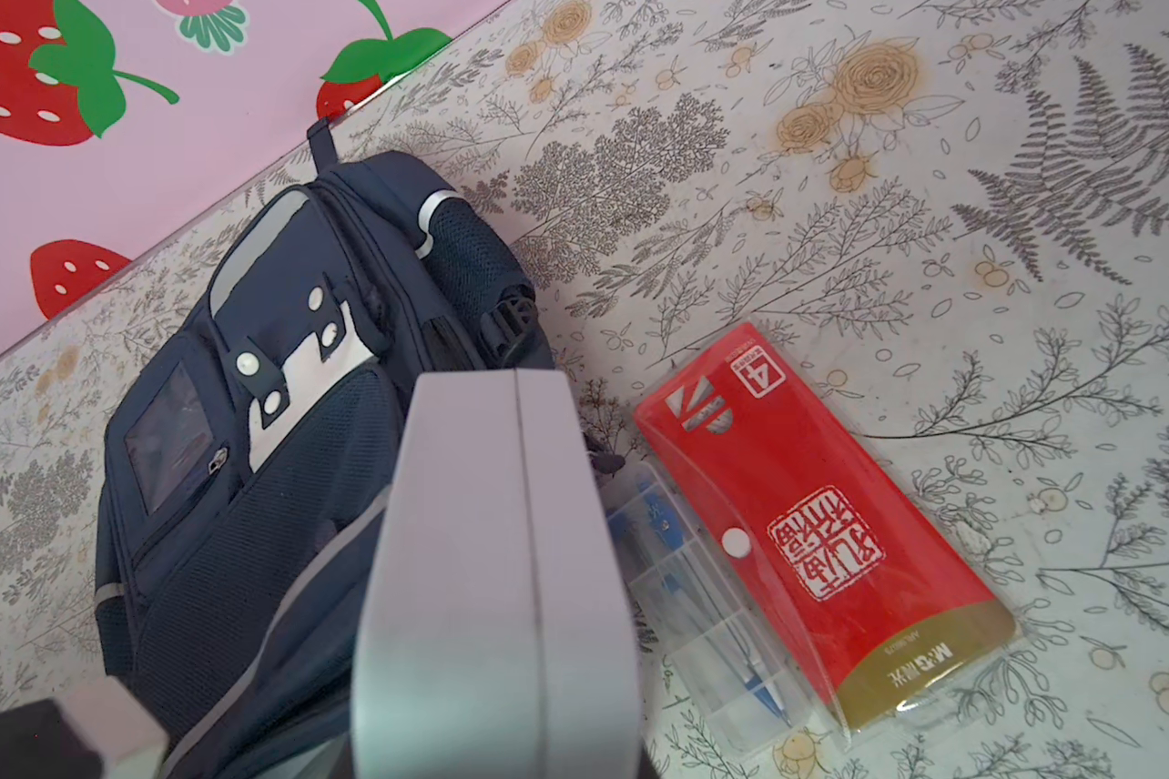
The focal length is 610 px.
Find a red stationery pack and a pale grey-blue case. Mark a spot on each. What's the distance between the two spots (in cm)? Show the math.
Red stationery pack: pixel (821, 524), depth ~ 27.8 cm
Pale grey-blue case: pixel (482, 581), depth ~ 6.8 cm
Gap in the image plane ~ 15.8 cm
Depth gap = 27.8 - 6.8 = 21.0 cm
Total distance = sqrt(gap in the image plane**2 + depth gap**2) = sqrt(15.8**2 + 21.0**2) = 26.3 cm
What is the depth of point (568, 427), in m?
0.093
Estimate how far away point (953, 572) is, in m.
0.254
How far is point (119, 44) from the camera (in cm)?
51.4
